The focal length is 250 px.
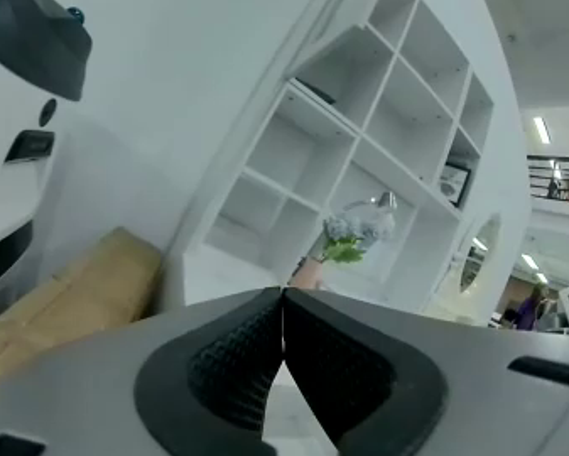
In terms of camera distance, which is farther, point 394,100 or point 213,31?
point 394,100

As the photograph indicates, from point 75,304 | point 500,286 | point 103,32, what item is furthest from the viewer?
point 500,286

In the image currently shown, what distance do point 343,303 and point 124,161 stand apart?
0.814 metres

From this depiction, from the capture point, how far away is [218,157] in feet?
2.489

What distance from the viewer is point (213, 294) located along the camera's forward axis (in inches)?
19.50

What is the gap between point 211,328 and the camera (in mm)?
83

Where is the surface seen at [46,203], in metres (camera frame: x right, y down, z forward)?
(-0.749, -0.033, 0.633)

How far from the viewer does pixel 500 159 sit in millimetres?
1469

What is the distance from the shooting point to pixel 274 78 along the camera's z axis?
0.610 m

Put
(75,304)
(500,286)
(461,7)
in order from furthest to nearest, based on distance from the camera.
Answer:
(500,286) > (461,7) > (75,304)

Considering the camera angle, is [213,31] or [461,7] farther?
[461,7]

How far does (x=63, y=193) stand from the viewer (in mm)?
647

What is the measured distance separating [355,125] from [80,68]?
693mm

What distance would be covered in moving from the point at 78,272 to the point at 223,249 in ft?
1.557

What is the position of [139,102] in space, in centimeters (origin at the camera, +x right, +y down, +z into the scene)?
(-45.4, -36.8, 65.2)

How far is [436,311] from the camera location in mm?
1501

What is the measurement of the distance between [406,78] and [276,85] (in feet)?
1.744

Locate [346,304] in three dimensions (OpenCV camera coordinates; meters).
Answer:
(0.024, 0.031, 0.102)

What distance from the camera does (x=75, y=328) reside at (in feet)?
0.994

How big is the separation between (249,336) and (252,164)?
78.0cm

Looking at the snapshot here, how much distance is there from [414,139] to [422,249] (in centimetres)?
51.1

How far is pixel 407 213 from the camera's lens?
119.6 cm

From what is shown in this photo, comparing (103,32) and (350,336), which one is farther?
(103,32)
